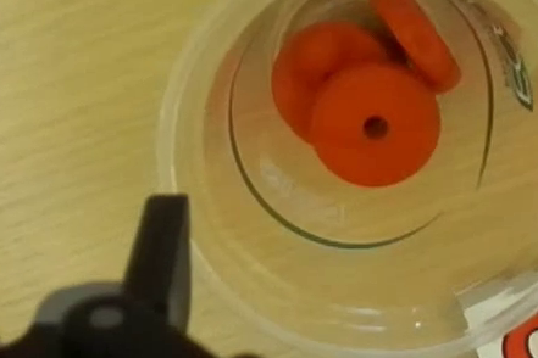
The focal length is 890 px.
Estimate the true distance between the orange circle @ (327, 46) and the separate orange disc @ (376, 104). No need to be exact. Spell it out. two centimetres
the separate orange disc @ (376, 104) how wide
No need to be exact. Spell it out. four centimetres
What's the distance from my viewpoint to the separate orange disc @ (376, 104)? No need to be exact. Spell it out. twenty-six centimetres
